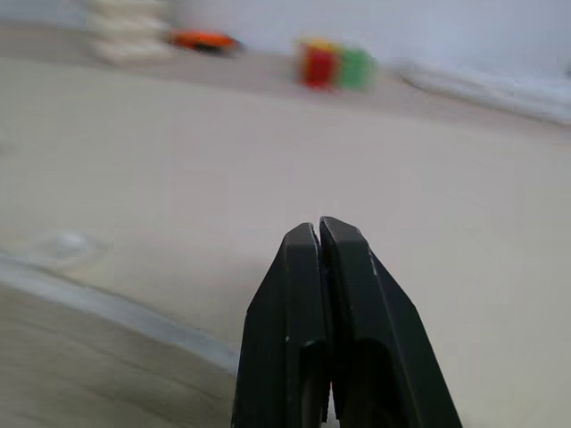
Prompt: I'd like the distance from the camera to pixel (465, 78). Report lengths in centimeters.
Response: 43.4 cm

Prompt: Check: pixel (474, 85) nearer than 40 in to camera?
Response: yes

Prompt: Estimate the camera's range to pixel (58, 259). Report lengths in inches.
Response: 6.7 in

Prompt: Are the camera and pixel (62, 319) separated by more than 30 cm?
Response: no

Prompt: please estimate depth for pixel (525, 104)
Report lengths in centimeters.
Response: 41.7 cm

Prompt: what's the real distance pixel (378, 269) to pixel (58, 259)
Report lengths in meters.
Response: 0.162 m

